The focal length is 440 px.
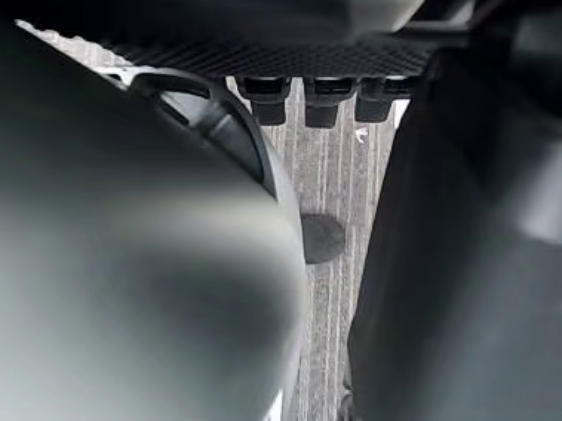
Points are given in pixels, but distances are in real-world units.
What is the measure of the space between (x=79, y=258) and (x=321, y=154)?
0.54 metres

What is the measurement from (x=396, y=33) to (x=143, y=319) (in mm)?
57

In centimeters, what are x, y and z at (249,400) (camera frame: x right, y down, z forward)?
(-0.6, 3.5, 8.3)

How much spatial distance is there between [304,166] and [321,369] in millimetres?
262

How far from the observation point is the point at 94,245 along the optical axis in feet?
0.22

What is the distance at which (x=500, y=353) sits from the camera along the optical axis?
0.05 metres

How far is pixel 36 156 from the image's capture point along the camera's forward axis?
0.07 m

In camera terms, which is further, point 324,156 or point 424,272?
point 324,156

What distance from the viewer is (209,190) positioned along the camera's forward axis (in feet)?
0.28

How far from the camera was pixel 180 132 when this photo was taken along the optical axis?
89 mm

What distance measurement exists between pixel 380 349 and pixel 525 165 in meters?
0.04

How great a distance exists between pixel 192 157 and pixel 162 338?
3.5cm

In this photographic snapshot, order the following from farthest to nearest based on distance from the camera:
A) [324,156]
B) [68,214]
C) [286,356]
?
[324,156], [286,356], [68,214]

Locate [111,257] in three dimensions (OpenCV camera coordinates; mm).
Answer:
(-26, 7, 68)

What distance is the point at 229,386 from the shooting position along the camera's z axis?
79 mm

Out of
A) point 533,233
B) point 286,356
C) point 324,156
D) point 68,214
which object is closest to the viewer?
point 533,233

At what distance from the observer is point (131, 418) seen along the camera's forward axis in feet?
0.22

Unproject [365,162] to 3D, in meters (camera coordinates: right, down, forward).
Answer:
(0.114, -0.065, 0.586)

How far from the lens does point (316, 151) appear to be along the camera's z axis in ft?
1.93

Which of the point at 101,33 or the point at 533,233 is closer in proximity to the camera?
the point at 533,233

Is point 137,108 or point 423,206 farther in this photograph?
point 137,108

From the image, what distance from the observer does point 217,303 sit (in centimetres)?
7.9

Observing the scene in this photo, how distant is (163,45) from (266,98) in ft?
0.19
